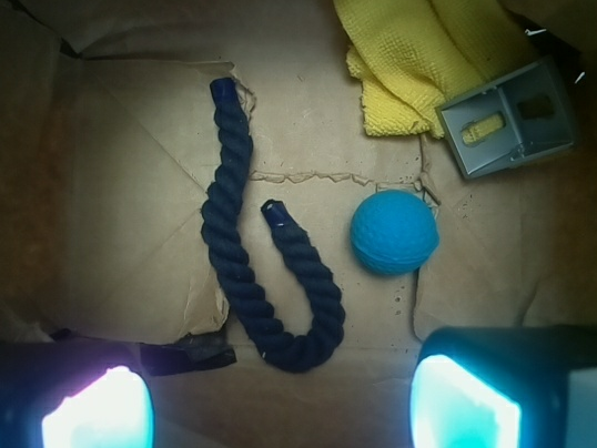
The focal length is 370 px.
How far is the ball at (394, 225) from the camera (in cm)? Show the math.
True span ≈ 4.1 cm
Edges: (394, 190), (394, 275)
Apparent span = 275 - 190 = 85 px
Distance = focal length × true span / apparent span = 370 × 4.1 / 85 = 17.8 cm
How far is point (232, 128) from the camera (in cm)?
19.7
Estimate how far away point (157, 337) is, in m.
0.201
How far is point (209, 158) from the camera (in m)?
0.211
